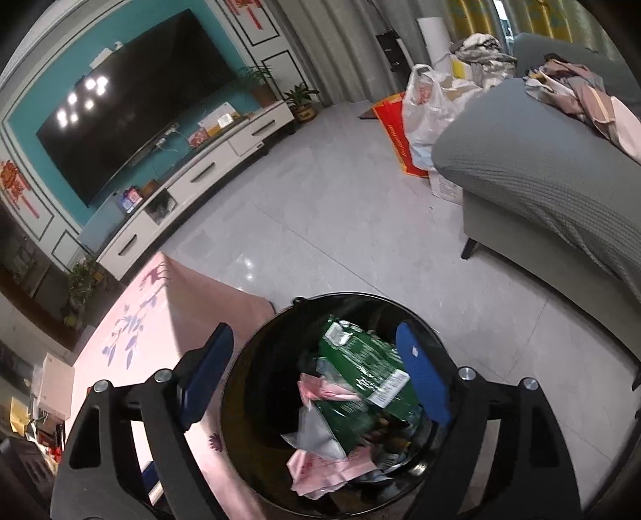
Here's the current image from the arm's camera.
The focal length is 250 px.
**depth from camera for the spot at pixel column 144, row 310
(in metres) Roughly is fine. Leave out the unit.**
0.41

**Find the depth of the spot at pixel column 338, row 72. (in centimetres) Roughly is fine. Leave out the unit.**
180

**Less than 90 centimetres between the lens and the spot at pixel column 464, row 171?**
yes

